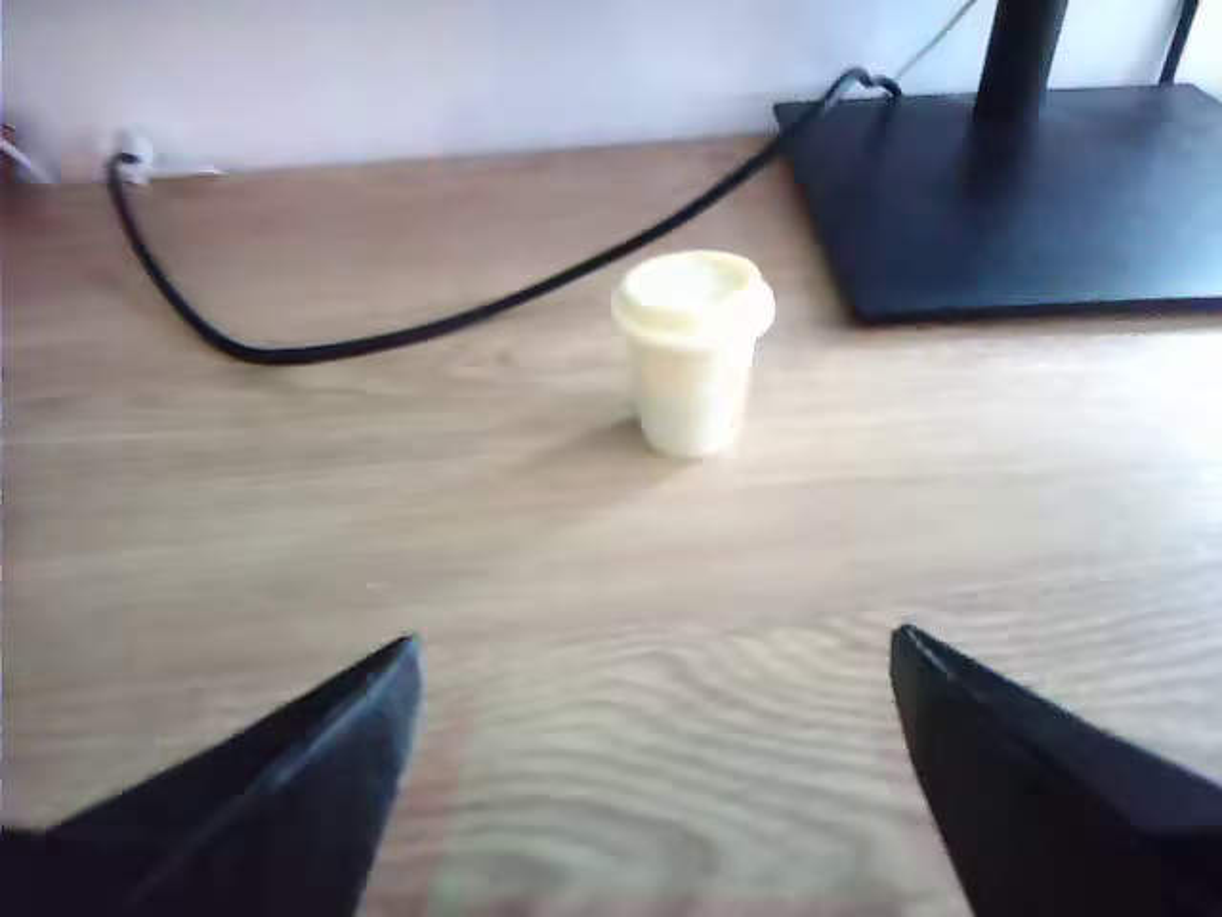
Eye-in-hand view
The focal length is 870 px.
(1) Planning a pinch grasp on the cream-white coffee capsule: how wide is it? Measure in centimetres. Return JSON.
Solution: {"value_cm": 3}
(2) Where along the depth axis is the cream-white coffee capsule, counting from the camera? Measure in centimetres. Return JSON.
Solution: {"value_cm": 19}
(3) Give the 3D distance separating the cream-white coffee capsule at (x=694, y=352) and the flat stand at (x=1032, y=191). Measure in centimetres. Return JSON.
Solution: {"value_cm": 19}
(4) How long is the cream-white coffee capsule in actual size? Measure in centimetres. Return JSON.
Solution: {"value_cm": 5}
